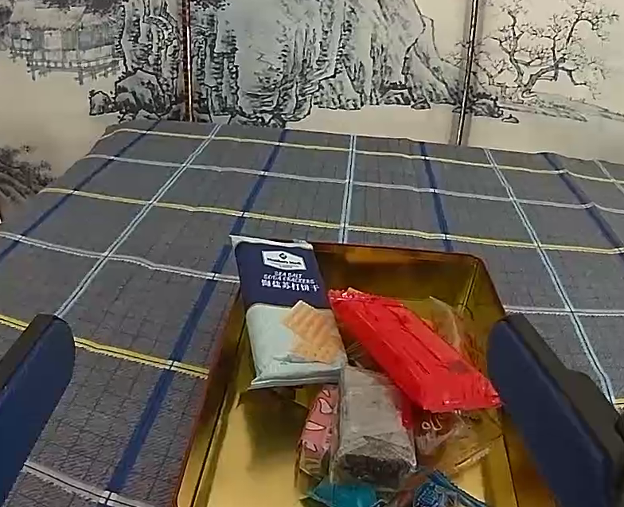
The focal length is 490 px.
The surface at (86, 35) is at a depth of 75.0 centimetres.
The camera's distance to the surface at (549, 392) comes out to 8.4 centimetres.
The Euclidean distance from the surface at (505, 276) to the surface at (126, 99) measures 71.6 centimetres.
The surface at (356, 23) and the surface at (529, 204) are 41.9 centimetres apart.
Out of the surface at (310, 445) and the surface at (126, 99), closest to the camera is the surface at (310, 445).
The range from the camera to the surface at (356, 23) is 74.7 centimetres.
The surface at (529, 204) and the surface at (505, 276) differ in depth, and the closer of them is the surface at (505, 276).
